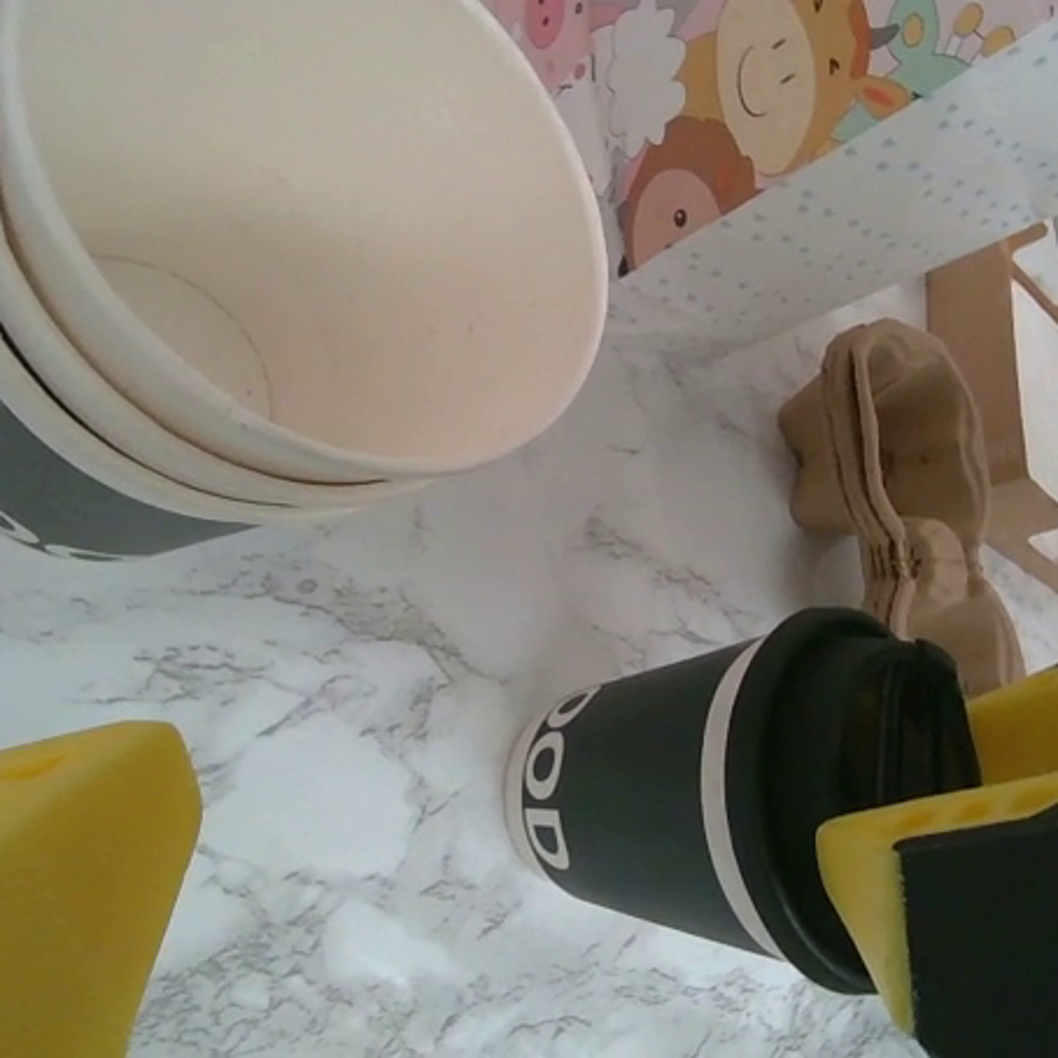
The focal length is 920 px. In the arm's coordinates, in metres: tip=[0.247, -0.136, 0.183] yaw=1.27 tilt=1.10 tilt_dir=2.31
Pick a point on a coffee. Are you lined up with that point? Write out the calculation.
Coffee: at (672, 802)
Spot straight below the gripper: (130, 802)
Error right in the image ≈ 0.095 m
Error up in the image ≈ 0.002 m
Image right, in the arm's axes = (cos(yaw), sin(yaw)) = (cos(1.27), sin(1.27)) = (0.296, 0.955)
Image up, in the arm's axes = (-sin(yaw), cos(yaw)) = (-0.955, 0.296)
Move = error right × image right + error up × image up = 0.095 × (0.296, 0.955) + 0.002 × (-0.955, 0.296) = (0.026, 0.091) m
Target = tip + move = (0.247, -0.136) + (0.026, 0.091) = (0.273, -0.045) m
Distance to move = √(0.026² + 0.091²) = 0.095 m
Lined up (within 0.02 m)? 0.095 ≥ 0.02, so no
